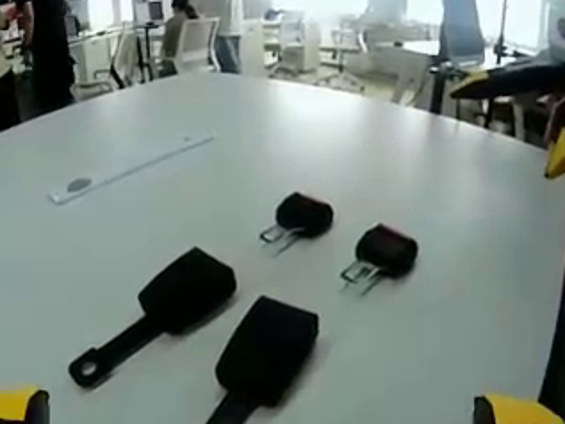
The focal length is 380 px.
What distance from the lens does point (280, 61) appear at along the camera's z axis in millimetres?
4286

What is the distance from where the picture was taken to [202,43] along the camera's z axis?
107.82 inches

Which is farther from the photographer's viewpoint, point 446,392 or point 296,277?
point 296,277

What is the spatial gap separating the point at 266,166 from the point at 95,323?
1.055ft

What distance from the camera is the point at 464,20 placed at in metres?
0.89

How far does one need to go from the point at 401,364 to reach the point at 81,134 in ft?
2.30

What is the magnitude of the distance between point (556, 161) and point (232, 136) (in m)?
0.50

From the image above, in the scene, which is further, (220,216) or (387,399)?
(220,216)

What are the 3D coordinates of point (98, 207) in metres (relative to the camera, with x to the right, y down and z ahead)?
(-0.229, -0.006, 0.432)

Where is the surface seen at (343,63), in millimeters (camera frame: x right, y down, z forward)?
(728, -1736, 4140)

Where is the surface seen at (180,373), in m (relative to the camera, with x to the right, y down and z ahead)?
(-0.070, 0.114, 0.242)

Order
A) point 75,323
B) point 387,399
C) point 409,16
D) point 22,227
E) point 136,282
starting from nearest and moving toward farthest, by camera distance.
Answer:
1. point 387,399
2. point 75,323
3. point 136,282
4. point 22,227
5. point 409,16

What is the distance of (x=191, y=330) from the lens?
0.28 metres

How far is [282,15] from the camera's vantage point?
424.7 cm

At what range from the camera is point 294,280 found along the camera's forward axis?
328 millimetres

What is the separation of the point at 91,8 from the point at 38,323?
6096mm

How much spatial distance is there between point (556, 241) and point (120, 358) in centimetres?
47.6

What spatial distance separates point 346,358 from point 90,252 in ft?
0.90

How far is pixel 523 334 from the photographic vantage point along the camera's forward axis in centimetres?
26.4

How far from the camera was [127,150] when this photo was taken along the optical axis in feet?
1.93

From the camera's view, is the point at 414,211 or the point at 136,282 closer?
the point at 136,282

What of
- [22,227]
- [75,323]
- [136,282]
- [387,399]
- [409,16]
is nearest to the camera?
[387,399]

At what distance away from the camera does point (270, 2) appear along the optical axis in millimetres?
4845
